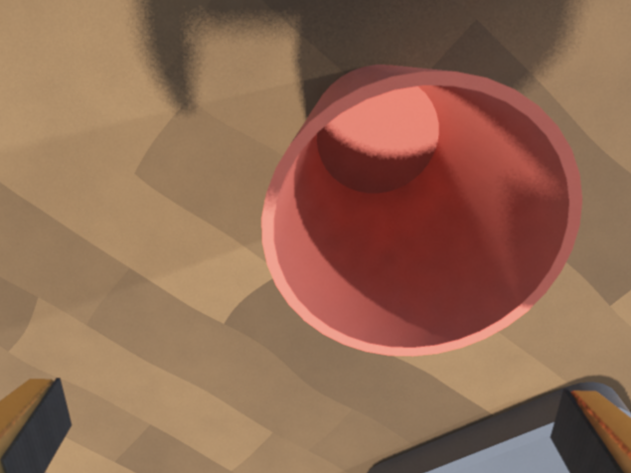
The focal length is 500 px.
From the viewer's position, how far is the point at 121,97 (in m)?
0.20

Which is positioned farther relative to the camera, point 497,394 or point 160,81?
point 497,394

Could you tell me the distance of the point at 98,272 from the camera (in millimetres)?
239

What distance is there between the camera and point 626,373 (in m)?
0.27

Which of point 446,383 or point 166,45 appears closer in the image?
point 166,45

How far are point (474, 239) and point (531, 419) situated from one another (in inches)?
6.05

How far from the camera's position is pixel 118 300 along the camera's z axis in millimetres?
247

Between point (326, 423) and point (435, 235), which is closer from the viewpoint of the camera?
point (435, 235)

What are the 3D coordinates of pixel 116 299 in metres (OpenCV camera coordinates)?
(-0.099, 0.032, 0.246)

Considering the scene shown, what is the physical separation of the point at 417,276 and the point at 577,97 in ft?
0.34

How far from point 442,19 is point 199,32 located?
3.63 inches

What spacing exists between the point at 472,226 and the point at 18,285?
0.21 m

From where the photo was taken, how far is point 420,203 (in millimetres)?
200

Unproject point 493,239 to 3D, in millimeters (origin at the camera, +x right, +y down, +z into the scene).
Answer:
(55, 1, 158)

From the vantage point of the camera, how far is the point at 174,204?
0.732 feet

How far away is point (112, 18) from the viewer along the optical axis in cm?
18.8

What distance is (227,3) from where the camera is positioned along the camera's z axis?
0.19 metres

